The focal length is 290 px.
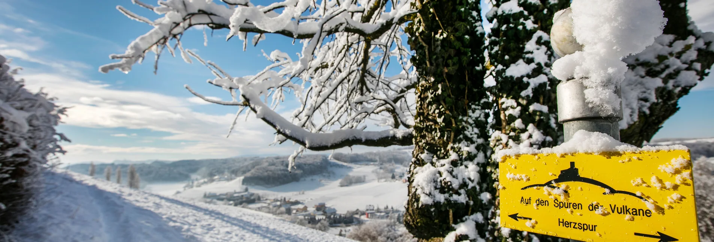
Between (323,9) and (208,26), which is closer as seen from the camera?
(208,26)

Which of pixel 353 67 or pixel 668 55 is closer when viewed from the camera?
pixel 668 55

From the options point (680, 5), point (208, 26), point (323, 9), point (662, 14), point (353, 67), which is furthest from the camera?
point (353, 67)

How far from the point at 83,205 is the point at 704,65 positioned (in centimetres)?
862

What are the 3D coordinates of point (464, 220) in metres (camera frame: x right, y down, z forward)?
(0.90, 0.84, 2.44)

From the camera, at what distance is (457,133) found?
256 cm

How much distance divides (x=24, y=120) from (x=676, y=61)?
6253mm

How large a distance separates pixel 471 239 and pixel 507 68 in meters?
1.40

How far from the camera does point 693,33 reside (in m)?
2.04

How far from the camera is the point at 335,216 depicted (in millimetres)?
22562

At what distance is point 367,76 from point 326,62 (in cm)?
77

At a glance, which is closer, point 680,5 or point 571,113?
point 571,113

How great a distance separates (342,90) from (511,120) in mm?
3936

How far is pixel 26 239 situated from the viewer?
3.51 meters

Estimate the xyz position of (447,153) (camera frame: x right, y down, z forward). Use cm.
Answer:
(81, 29, 260)

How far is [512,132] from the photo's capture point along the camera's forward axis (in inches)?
87.3

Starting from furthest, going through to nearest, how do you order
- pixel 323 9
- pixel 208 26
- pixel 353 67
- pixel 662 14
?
pixel 353 67, pixel 323 9, pixel 208 26, pixel 662 14

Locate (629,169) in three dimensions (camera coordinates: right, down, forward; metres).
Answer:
(0.79, 0.14, 0.84)

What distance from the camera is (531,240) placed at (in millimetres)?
2016

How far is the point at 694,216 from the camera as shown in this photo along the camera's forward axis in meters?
0.77

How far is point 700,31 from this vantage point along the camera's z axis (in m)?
2.04

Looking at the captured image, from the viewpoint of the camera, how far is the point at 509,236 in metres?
2.10

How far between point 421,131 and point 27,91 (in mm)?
4962
